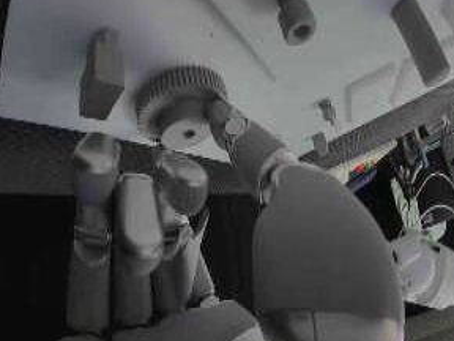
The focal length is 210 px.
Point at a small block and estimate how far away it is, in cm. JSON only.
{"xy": [101, 70], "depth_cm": 6.6}
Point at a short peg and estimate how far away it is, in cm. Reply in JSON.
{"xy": [295, 13], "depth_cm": 6.2}
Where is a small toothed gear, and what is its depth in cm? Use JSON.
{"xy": [182, 101], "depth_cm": 11.6}
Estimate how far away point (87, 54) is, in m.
0.077
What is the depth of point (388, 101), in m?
0.222
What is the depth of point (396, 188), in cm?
188.8
